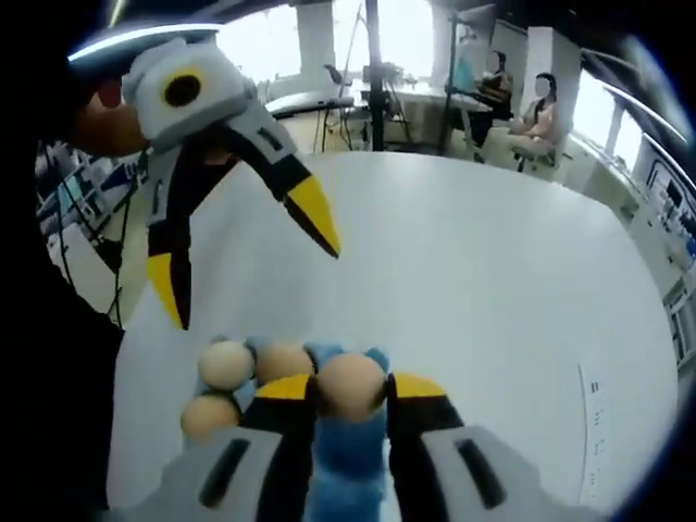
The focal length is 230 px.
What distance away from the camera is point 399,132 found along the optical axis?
205.4cm

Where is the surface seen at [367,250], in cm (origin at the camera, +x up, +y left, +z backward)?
(1.9, -1.8, -25.7)

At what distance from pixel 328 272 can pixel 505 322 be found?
7.53 inches

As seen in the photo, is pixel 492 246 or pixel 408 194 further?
pixel 408 194

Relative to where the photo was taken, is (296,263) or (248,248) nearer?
(296,263)

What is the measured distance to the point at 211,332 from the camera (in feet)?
0.636

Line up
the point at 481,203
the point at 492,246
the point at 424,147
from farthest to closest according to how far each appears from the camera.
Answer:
the point at 424,147 > the point at 481,203 > the point at 492,246

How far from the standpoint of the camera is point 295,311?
0.209 m

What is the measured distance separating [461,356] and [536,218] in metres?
0.311

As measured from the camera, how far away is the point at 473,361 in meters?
0.167

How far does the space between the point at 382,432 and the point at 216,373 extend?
0.383 ft

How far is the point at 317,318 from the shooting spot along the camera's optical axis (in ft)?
0.669

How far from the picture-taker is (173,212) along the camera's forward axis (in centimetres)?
10.6

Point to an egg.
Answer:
(350, 383)

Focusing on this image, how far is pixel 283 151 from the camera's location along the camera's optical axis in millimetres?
115

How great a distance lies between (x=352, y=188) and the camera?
0.347m

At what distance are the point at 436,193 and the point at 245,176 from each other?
37.3 cm

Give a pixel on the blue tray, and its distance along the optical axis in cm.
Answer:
(346, 462), 10.3 cm

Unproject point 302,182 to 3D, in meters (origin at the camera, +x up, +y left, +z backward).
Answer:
(0.047, 0.026, -0.118)
